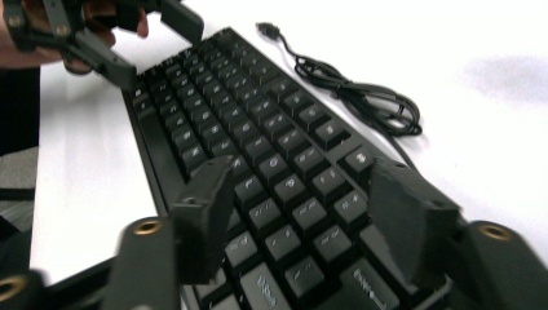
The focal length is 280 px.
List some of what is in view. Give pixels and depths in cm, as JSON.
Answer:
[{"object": "USB plug", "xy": [265, 30], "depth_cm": 29.8}, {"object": "keyboard", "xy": [259, 149], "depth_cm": 17.6}]

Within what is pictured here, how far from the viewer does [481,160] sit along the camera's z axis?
6.27 inches

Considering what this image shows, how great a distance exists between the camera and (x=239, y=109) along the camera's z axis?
0.204m

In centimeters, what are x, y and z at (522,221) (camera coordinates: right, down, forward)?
(11.9, 3.2, 13.3)

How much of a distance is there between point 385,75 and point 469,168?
0.101m

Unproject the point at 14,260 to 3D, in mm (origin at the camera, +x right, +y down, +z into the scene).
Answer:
(-238, 97, 258)

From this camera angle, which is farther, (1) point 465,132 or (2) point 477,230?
(1) point 465,132

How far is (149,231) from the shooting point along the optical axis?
2.56 inches

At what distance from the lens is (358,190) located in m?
0.145

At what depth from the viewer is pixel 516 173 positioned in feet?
0.490

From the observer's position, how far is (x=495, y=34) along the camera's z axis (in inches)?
9.03

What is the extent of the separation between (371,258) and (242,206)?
2.77 inches

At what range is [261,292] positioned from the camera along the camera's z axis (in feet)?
0.408

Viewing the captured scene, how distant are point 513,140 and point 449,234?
0.139 metres

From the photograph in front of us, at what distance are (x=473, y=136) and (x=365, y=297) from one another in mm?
125

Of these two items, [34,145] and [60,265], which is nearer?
[60,265]

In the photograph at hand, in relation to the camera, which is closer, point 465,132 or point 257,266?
point 257,266

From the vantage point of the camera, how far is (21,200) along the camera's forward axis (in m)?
1.116
